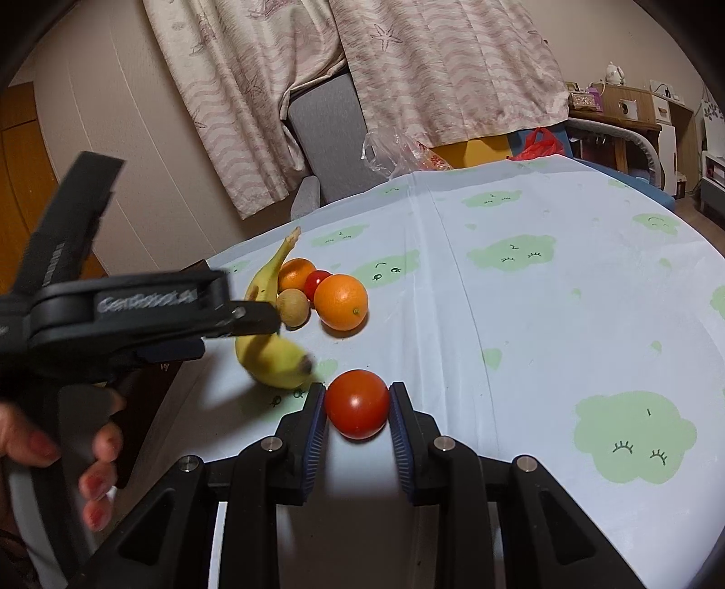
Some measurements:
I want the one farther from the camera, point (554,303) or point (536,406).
Point (554,303).

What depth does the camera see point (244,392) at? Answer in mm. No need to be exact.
Approx. 170 millimeters.

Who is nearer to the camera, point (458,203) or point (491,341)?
Point (491,341).

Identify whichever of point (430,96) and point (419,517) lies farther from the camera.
Point (430,96).

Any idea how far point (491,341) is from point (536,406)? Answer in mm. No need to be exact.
Approx. 44 millimeters.

